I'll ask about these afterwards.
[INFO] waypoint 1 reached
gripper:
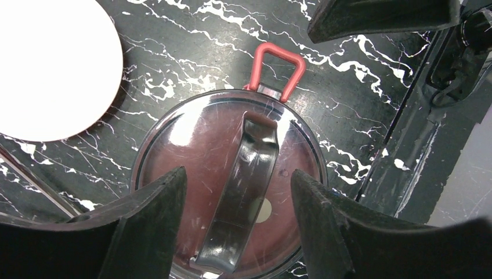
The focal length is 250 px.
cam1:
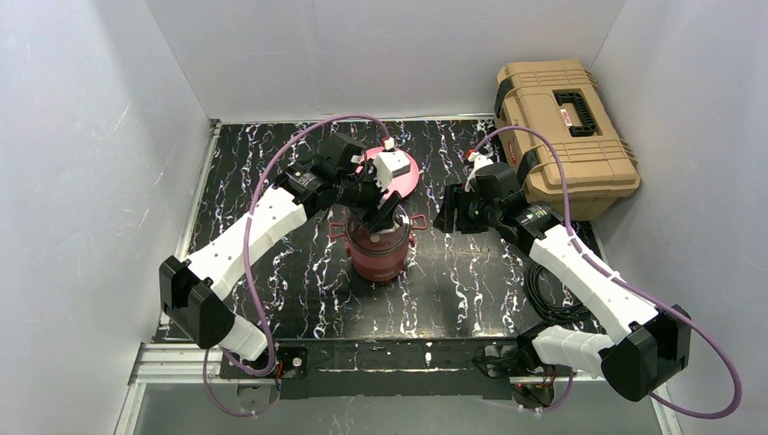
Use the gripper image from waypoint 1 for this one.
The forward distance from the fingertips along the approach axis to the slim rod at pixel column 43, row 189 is 79 mm.
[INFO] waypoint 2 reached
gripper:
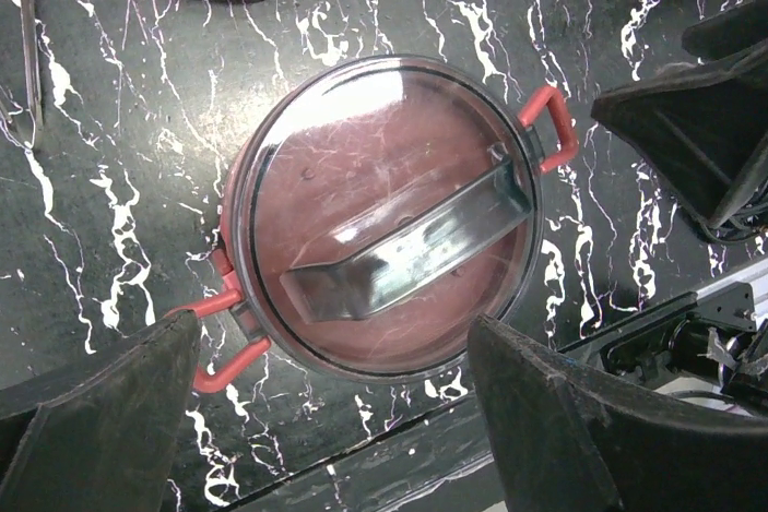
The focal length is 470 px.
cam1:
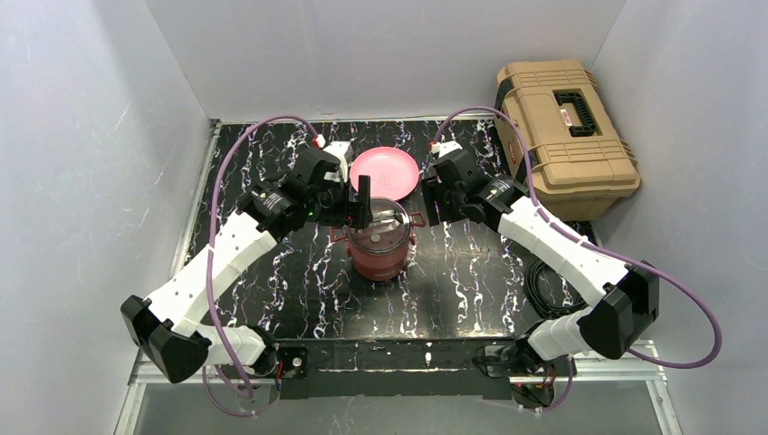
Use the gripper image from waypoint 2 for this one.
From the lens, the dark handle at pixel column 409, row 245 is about 170 mm away.
